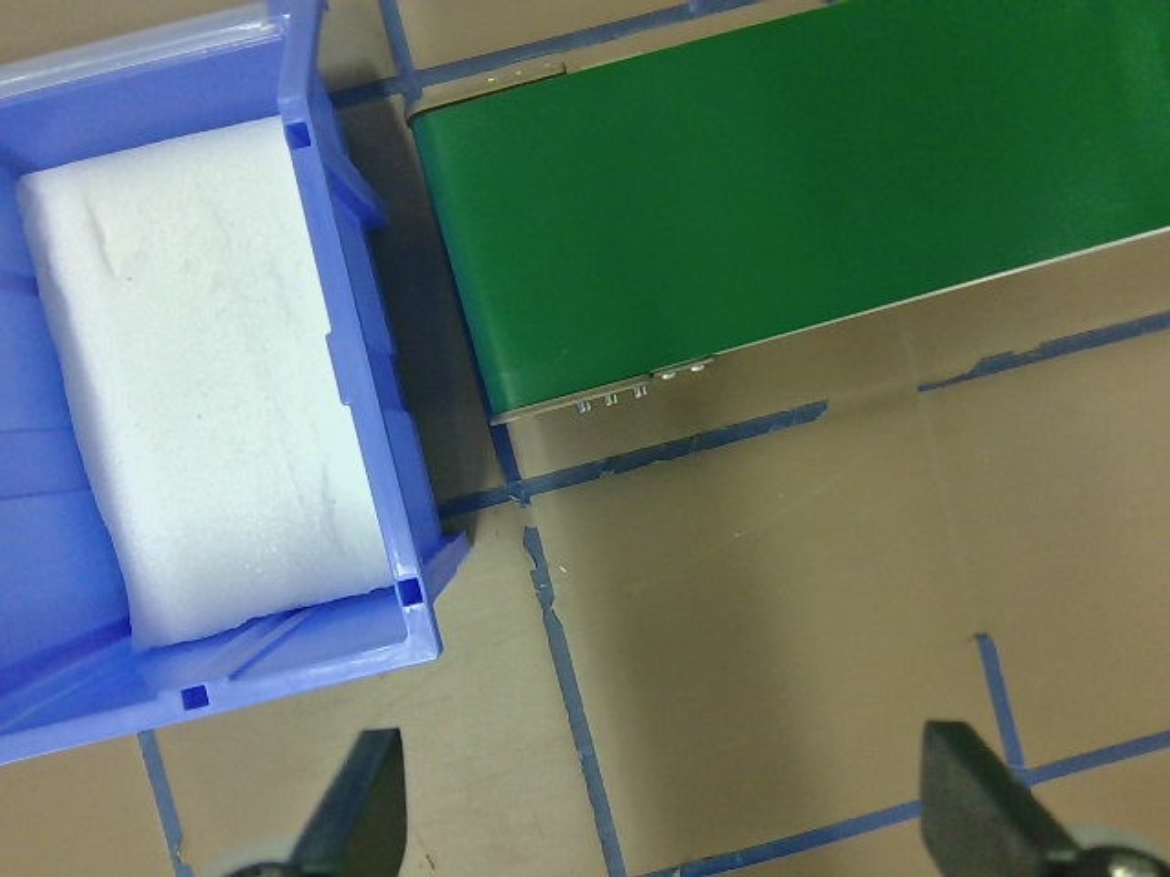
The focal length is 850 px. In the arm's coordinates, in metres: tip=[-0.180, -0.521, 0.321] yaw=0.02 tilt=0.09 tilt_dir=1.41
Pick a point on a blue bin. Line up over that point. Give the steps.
Blue bin: at (75, 684)
Spot straight below the gripper: (603, 532)
Offset right in the picture ≈ -0.253 m
Offset up in the picture ≈ -0.060 m
Picture right, in the arm's axes = (cos(yaw), sin(yaw)) = (cos(0.02), sin(0.02)) = (1.000, 0.020)
Picture up, in the arm's axes = (-sin(yaw), cos(yaw)) = (-0.020, 1.000)
Move = offset right × picture right + offset up × picture up = -0.253 × (1.000, 0.020) + (-0.060) × (-0.020, 1.000) = (-0.252, -0.065) m
New position = tip + move = (-0.180, -0.521) + (-0.252, -0.065) = (-0.432, -0.586) m
Distance to move = √((-0.252)² + (-0.065)²) = 0.260 m
Already lined up (within 0.02 m)? 0.260 ≥ 0.02, so no
